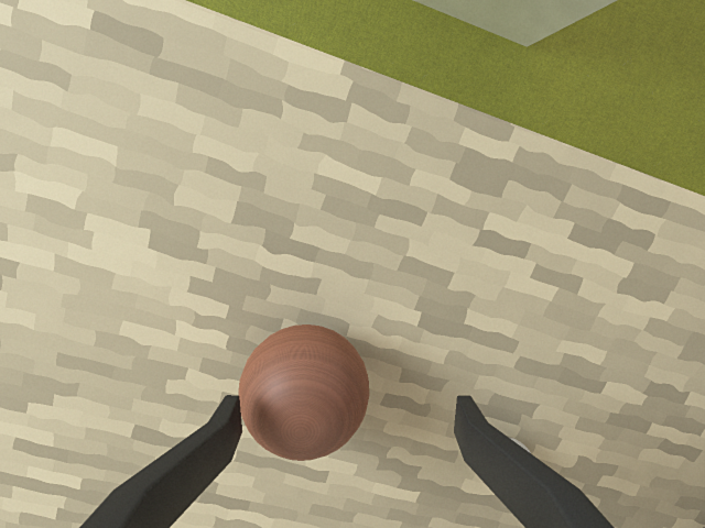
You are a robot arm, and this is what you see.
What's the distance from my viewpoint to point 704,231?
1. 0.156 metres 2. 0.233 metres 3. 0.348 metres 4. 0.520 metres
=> 2.
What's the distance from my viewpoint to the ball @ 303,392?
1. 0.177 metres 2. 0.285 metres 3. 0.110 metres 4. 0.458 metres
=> 1.
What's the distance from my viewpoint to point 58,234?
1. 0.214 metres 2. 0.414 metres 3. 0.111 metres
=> 1.
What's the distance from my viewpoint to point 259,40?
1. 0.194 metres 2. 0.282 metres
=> 1.
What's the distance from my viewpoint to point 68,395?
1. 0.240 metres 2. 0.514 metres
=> 1.
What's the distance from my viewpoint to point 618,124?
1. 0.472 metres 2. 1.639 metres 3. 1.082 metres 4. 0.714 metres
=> 3.
